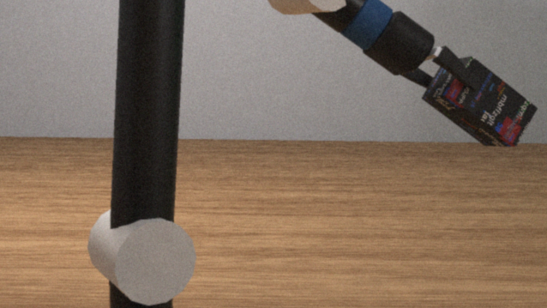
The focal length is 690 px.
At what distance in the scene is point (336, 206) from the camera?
1.84 metres

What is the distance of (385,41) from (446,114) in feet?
0.51

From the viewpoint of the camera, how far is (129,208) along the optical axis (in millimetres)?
675

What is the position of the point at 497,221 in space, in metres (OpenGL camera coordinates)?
(0.545, -0.165, -1.675)

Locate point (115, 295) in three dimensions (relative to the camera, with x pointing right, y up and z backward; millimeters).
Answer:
(-158, -141, -693)

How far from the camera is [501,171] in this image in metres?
2.46

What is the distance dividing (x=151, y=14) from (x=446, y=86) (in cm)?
41.4

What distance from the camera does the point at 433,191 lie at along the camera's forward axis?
80.99 inches

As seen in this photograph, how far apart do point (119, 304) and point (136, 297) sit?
3.4 centimetres

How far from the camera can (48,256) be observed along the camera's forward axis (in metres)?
1.34

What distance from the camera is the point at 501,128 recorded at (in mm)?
891

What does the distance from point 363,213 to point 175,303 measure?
771 mm

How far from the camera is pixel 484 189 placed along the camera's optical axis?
82.98 inches

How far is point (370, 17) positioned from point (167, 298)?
1.379 feet

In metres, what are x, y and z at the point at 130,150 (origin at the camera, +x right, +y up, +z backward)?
(-0.138, 0.003, -0.670)

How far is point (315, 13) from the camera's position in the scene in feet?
2.84

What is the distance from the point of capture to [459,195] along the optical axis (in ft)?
6.59
